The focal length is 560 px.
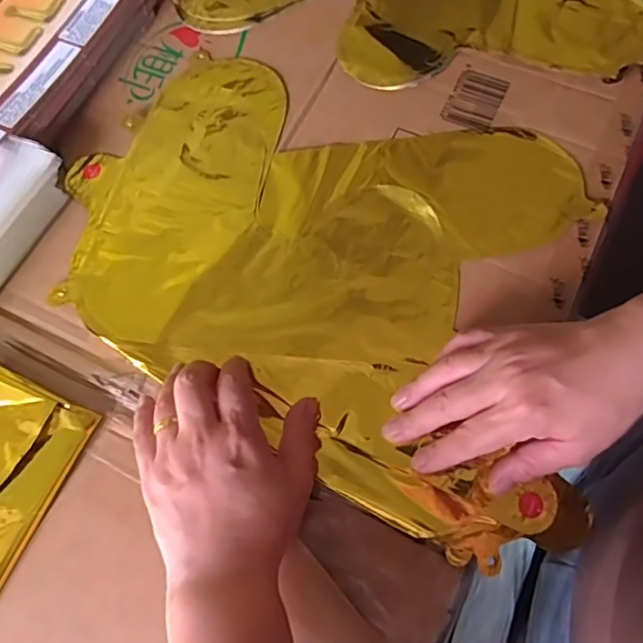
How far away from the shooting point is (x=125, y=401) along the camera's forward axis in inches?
15.55

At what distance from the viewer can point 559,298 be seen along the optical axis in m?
0.383

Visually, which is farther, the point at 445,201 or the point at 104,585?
the point at 445,201

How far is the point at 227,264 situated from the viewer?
41.6cm

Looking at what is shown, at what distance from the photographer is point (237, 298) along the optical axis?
40.6 cm

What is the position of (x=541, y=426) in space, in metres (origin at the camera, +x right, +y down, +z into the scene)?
(0.120, 0.057, 0.300)

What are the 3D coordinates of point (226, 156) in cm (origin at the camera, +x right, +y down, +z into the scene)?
(-7.5, -13.1, 45.1)

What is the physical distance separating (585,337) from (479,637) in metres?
0.345

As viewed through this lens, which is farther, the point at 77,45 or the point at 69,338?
the point at 77,45

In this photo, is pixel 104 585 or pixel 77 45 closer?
pixel 104 585

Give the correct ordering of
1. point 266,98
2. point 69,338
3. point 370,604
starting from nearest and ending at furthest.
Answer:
1. point 370,604
2. point 69,338
3. point 266,98

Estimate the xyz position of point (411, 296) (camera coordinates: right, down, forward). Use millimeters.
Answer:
(64, -18, 393)

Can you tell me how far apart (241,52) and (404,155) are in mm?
185

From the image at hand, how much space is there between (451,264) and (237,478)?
8.15 inches

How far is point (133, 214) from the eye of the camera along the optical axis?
1.456 feet

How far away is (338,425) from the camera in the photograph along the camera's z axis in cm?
36.8

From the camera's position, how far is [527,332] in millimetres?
328

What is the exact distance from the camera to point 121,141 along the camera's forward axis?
0.476 meters

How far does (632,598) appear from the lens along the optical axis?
0.361 meters

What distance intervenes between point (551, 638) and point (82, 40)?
2.051 ft

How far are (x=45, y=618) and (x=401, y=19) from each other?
507 millimetres

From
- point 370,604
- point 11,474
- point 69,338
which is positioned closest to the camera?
point 370,604

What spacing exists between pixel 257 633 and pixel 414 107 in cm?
37.9
